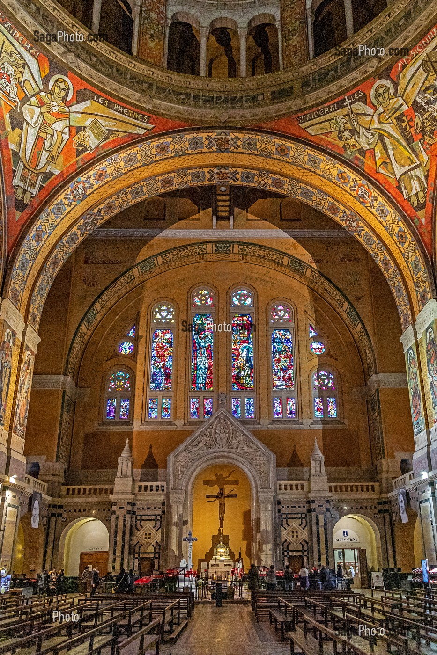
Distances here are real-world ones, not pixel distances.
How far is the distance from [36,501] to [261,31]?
18322 mm

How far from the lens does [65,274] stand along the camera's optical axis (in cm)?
2531

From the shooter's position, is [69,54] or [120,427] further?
[120,427]

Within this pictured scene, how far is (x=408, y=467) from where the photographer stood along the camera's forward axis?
22.3 m

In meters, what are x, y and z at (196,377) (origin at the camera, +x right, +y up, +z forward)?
(-0.94, -2.18, 25.69)

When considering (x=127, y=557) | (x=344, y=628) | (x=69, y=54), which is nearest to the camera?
(x=344, y=628)

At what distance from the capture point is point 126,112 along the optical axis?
18.3 meters

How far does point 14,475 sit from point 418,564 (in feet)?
49.0

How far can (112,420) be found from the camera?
987 inches

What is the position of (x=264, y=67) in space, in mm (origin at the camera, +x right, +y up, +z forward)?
(1667, 9353, 21141)

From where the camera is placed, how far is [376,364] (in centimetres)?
2359

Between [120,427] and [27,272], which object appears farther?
[120,427]

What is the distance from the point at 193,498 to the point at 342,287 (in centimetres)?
1092

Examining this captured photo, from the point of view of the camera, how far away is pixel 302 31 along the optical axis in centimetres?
1909

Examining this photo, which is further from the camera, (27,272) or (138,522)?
(138,522)

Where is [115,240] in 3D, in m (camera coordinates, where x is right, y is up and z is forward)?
(-4.56, 3.85, 26.05)

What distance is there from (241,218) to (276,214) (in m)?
1.58

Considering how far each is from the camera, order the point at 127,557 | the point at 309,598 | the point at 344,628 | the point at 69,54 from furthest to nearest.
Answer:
the point at 127,557 → the point at 69,54 → the point at 309,598 → the point at 344,628

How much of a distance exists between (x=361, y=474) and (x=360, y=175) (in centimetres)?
1202

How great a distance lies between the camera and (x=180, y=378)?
25.5m

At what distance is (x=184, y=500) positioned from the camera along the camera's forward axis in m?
22.0

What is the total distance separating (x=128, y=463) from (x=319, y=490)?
7326 millimetres

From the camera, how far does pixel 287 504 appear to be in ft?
73.4
